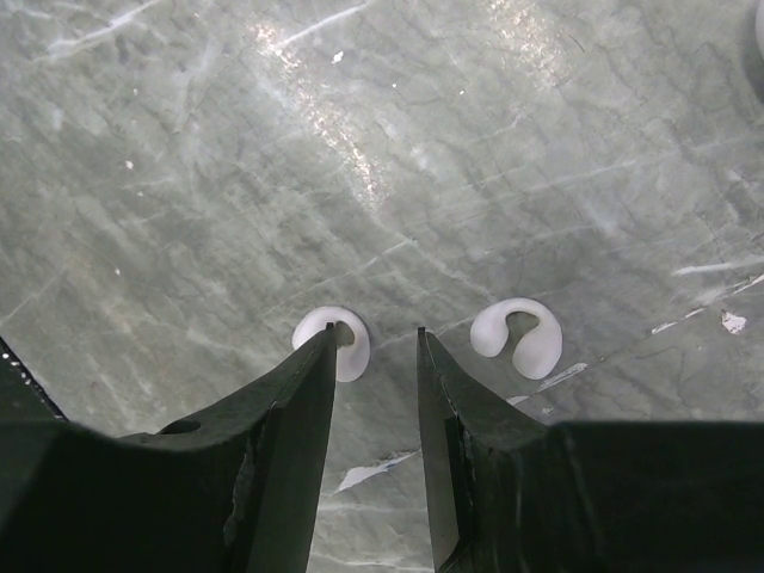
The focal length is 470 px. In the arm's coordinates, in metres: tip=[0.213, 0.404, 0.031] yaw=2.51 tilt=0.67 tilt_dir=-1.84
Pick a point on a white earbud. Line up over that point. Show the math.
White earbud: pixel (537, 355)
Spot straight below the gripper: (388, 325)
Gap right in the image ≈ 0.050 m
Gap up in the image ≈ -0.002 m
Image right, in the arm's axes = (cos(yaw), sin(yaw)) = (cos(2.51), sin(2.51)) = (-0.807, 0.590)
Image up, in the arm's axes = (-sin(yaw), cos(yaw)) = (-0.590, -0.807)
Move = gap right × image right + gap up × image up = 0.050 × (-0.807, 0.590) + (-0.002) × (-0.590, -0.807) = (-0.039, 0.031) m
Target = tip + move = (0.213, 0.404) + (-0.039, 0.031) = (0.174, 0.435) m
Length of the move = √((-0.039)² + 0.031²) = 0.050 m
Already lined up (within 0.02 m)? 0.050 ≥ 0.02, so no
